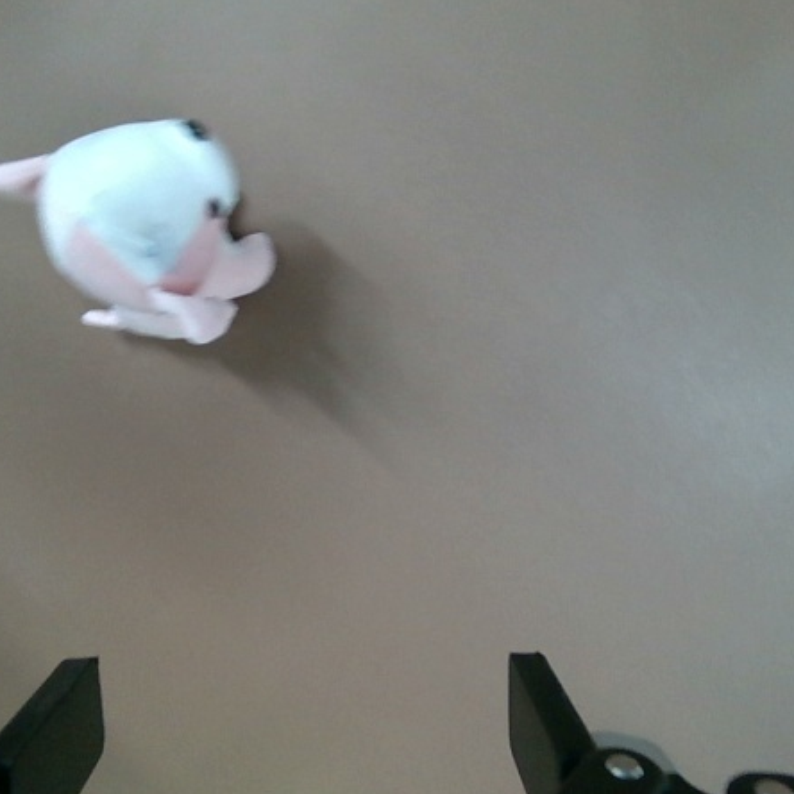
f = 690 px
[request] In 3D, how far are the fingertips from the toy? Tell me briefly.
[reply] Something like 0.280 metres.
